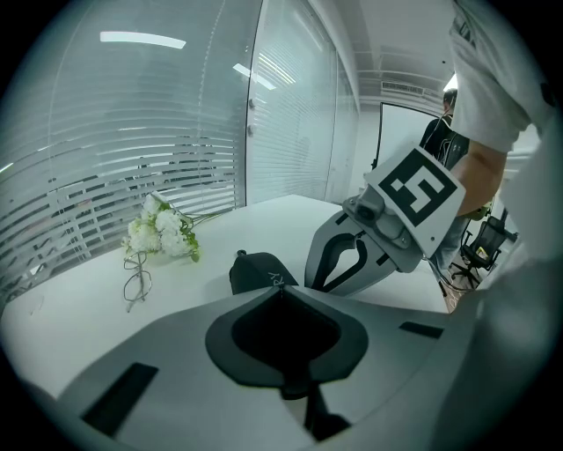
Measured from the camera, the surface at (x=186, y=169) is 28.8 cm away.
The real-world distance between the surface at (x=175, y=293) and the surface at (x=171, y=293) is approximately 0.5 cm.
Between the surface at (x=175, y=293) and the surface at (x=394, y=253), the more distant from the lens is the surface at (x=175, y=293).
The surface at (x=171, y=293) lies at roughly 14.0 cm from the camera.
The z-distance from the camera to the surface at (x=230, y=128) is 34.5 cm.
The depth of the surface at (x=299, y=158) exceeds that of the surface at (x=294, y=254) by 48.3 cm.
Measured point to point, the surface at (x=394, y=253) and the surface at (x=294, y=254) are 18.1 cm apart.
